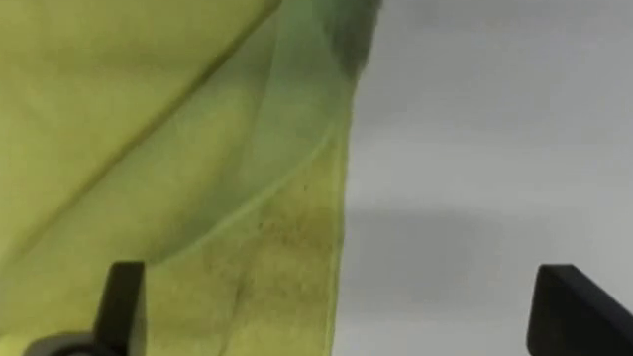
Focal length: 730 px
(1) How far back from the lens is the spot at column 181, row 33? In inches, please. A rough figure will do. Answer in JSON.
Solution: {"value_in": 9}
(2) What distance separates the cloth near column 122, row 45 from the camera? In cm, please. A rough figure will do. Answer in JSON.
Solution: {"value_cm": 22}
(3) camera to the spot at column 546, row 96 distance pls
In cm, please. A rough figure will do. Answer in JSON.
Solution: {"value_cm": 26}
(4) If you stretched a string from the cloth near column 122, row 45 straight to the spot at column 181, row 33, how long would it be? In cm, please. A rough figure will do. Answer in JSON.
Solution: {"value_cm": 2}
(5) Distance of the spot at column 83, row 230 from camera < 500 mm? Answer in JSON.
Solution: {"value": true}
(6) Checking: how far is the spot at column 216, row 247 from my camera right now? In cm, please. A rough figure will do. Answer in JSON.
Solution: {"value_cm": 26}
